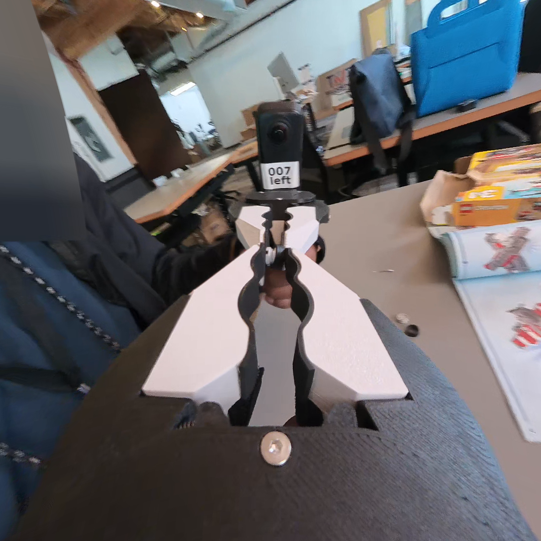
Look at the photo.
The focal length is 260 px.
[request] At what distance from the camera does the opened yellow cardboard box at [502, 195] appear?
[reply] 14.2 in
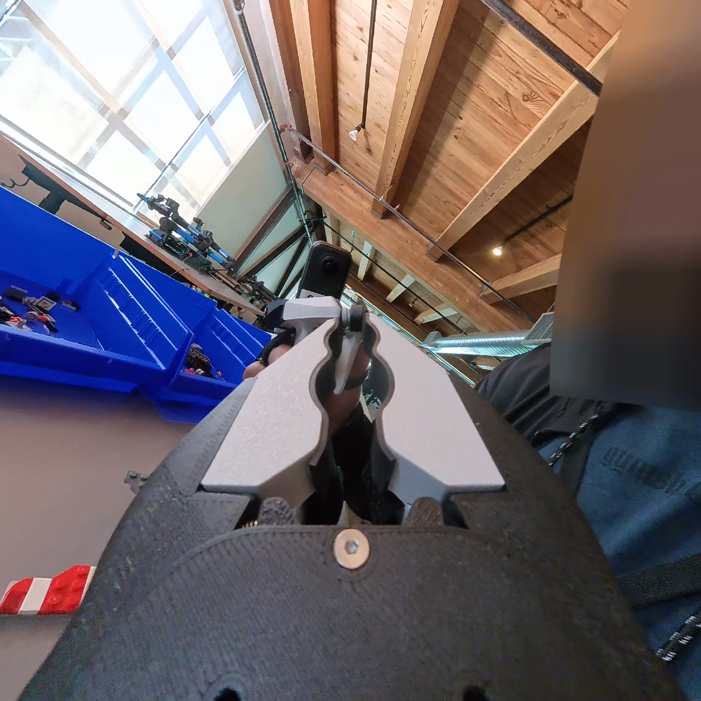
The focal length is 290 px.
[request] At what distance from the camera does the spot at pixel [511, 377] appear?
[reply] 15.1 in
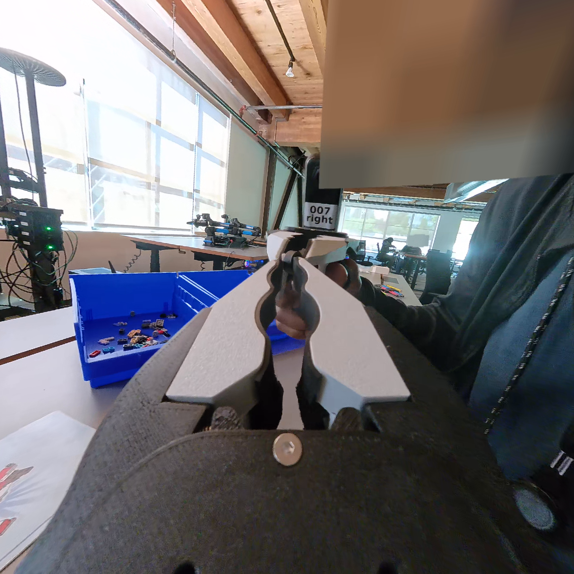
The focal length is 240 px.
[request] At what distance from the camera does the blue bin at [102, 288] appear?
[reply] 21.0 in
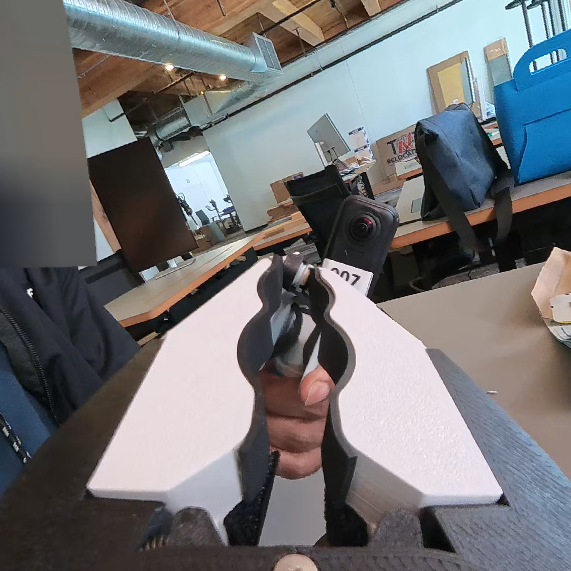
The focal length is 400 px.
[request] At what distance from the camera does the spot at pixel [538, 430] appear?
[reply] 12.6 in
